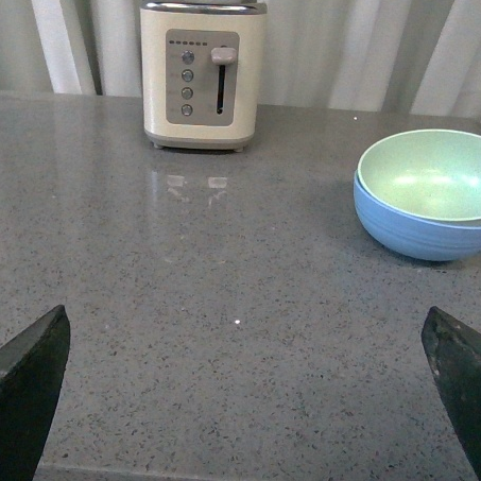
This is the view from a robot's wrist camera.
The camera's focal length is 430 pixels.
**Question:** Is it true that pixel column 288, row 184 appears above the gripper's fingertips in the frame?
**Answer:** Yes

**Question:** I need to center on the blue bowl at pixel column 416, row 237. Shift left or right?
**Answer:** Right

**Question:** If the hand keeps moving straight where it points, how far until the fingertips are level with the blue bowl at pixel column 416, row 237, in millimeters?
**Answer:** 216 millimeters

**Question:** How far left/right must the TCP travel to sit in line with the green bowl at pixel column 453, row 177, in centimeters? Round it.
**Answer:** Right by 24 centimeters

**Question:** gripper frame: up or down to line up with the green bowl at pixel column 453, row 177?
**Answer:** Down

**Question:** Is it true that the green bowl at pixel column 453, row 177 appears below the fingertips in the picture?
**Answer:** No

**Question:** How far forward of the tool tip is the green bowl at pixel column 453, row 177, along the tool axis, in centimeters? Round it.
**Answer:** 30 centimeters

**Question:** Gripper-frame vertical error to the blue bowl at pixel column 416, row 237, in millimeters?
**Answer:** Down by 105 millimeters

